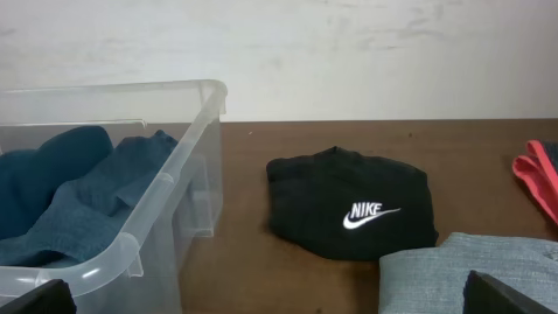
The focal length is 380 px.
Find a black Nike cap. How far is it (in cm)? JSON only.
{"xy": [351, 207], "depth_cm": 35.3}
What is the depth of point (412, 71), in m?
0.546
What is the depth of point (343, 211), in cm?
35.3
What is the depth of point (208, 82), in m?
0.378
